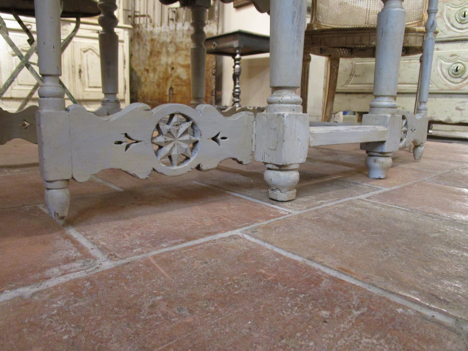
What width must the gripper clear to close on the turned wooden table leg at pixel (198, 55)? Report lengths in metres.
0.06
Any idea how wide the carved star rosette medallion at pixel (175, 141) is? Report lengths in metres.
0.12
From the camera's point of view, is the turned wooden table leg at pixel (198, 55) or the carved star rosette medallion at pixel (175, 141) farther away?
turned wooden table leg
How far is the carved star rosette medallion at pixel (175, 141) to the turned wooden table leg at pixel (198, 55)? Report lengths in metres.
0.90
